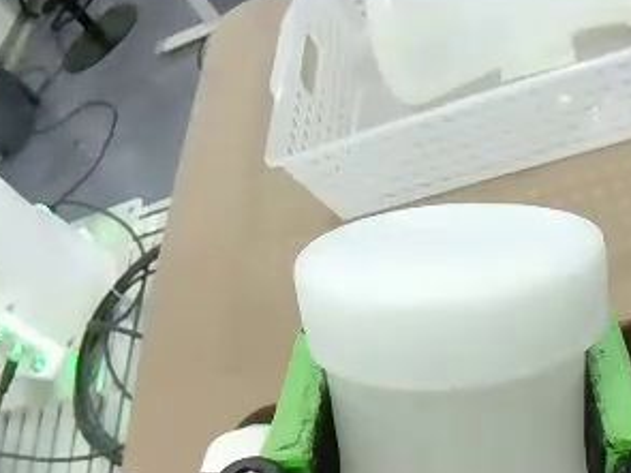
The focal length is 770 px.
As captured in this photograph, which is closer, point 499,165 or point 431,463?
point 431,463

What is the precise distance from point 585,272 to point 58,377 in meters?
0.720

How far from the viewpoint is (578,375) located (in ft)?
0.414

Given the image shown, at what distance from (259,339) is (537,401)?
35.6 centimetres

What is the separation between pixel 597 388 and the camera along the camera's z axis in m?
0.123

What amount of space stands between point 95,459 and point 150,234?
247mm

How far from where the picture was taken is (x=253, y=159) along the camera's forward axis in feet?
1.871

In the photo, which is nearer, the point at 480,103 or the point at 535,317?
the point at 535,317

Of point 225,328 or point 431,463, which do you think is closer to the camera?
point 431,463

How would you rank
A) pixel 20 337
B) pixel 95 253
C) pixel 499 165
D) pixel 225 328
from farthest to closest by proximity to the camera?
pixel 95 253 → pixel 20 337 → pixel 225 328 → pixel 499 165

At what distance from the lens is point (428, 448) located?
125mm

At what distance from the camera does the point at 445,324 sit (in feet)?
0.381

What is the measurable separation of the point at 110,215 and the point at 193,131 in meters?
0.281

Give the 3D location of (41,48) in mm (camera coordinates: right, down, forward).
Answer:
(-1287, -839, 3380)

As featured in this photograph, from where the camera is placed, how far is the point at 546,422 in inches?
4.89

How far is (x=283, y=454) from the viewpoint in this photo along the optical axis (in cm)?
12.1

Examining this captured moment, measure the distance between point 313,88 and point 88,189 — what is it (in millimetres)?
2020

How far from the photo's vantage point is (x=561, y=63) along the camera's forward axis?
45.7cm

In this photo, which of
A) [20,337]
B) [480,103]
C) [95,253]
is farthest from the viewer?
[95,253]

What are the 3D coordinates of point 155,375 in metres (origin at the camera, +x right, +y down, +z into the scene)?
(-0.107, 0.091, 0.503)

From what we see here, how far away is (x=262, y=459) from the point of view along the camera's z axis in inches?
4.65

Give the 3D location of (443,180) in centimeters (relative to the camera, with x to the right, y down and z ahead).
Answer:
(7.4, -3.2, 44.3)

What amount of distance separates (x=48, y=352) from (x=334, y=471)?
0.691 meters
